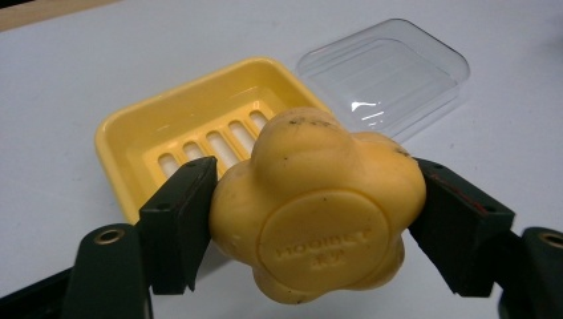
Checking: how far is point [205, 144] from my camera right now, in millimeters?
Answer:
Maybe 197 mm.
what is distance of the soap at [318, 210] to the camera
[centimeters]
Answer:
It's about 7.0 cm away.
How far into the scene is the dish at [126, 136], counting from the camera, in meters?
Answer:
That's 0.179 m.
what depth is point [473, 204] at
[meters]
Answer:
Estimated at 0.068 m.
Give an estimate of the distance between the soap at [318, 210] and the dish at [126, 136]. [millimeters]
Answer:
My estimate is 154 mm.
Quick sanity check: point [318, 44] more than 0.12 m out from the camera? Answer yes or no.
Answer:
yes
